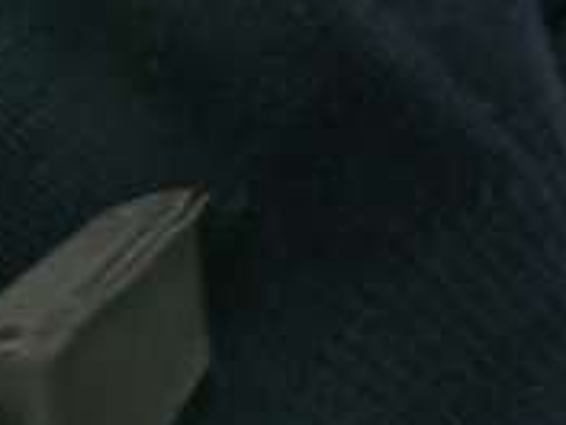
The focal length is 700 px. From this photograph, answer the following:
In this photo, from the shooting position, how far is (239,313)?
0.355ft

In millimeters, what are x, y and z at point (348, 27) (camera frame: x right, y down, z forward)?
(11, -29, 109)

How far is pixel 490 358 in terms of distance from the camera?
0.114 metres

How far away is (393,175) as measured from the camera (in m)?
0.112

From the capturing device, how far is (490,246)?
11.2cm

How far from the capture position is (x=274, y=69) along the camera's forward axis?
4.34 inches

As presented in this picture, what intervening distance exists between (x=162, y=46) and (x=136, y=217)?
3.2 cm

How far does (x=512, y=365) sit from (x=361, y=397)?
2.6 cm

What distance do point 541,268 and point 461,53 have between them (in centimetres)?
3.9

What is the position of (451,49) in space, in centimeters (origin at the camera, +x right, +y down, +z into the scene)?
(2.8, -2.7, 11.3)

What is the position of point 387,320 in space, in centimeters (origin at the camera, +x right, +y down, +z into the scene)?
(1.7, 1.8, 11.4)

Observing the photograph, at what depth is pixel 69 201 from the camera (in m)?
0.107

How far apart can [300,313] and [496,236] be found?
34 millimetres

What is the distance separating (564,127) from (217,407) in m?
0.072

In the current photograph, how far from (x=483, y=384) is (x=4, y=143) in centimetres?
8.3

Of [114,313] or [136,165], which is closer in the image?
[114,313]

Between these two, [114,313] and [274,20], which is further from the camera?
[274,20]

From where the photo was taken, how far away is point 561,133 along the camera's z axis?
114 mm

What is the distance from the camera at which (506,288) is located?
0.113m

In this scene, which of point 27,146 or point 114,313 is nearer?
point 114,313

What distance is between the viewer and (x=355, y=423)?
0.116 meters
